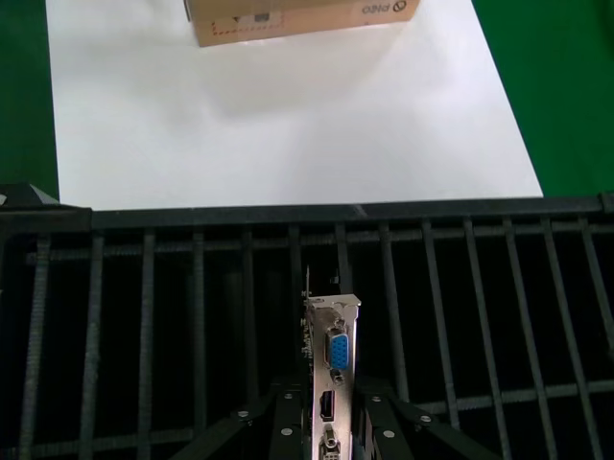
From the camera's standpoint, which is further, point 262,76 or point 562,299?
point 262,76

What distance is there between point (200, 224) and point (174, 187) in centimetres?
19.6

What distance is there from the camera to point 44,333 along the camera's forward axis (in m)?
0.264

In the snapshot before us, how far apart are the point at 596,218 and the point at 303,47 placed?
1.341 ft

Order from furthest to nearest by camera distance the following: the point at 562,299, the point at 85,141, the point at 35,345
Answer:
the point at 85,141 > the point at 562,299 > the point at 35,345

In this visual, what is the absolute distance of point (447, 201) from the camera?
1.026 ft

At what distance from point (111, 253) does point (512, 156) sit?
0.506 metres

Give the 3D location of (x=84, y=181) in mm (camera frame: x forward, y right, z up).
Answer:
(441, -265, 60)

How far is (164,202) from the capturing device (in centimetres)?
44.6

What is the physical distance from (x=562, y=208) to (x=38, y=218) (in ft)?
1.397

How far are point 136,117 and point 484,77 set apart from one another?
0.484m

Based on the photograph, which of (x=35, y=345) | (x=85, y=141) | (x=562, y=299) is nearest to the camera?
(x=35, y=345)

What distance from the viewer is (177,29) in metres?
0.506

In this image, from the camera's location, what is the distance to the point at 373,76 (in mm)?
524

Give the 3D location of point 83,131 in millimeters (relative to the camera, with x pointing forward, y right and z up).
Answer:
(456, -275, 123)

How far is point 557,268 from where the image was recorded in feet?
1.060

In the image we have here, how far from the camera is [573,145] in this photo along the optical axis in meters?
0.654

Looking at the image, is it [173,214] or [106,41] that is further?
[106,41]

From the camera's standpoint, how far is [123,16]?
1.645 ft

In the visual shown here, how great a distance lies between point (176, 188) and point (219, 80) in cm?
15.9

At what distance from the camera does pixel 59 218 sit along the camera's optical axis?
271 mm

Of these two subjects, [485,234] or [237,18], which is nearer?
[485,234]

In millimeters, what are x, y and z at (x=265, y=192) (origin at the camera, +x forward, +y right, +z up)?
(465, -54, 50)
